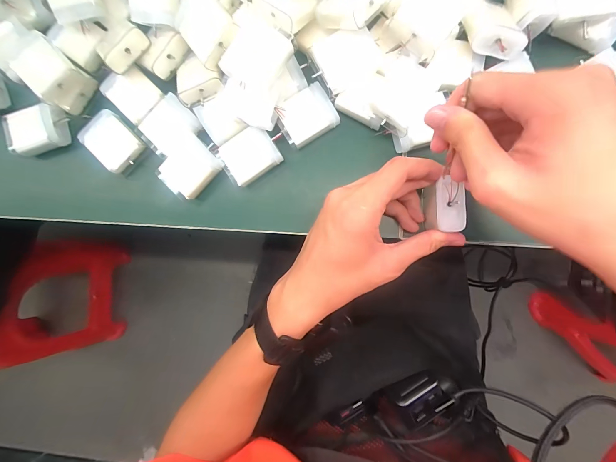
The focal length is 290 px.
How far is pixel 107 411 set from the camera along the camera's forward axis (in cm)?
139.4

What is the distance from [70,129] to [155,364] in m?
1.34

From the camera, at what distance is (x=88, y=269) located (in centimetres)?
89.3

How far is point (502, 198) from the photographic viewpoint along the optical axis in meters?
0.16

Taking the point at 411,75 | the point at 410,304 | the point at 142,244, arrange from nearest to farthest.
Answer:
the point at 411,75 → the point at 410,304 → the point at 142,244

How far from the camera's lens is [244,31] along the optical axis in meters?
0.23

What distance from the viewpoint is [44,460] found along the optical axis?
1.09 meters

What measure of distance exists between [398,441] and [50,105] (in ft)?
1.61

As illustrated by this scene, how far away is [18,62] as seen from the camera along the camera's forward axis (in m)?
0.27

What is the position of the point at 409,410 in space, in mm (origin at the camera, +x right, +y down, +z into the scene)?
(109, 193, 313)

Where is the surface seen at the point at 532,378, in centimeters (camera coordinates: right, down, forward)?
(68.6, 45.1, 89.2)

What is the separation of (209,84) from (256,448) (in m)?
0.36

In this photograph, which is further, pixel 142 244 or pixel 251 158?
pixel 142 244

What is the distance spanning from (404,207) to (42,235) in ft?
2.72

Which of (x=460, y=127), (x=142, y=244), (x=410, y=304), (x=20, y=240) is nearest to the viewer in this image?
(x=460, y=127)

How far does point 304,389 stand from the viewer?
381mm

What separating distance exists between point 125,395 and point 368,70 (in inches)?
67.61

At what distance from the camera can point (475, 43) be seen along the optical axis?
0.23 metres

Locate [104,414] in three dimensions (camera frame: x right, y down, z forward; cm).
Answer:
(-97.2, 87.7, 139.3)

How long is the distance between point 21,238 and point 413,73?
0.79 metres

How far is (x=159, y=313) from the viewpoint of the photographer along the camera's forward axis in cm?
123.3

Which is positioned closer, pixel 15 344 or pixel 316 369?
pixel 316 369

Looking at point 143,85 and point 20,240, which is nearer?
point 143,85
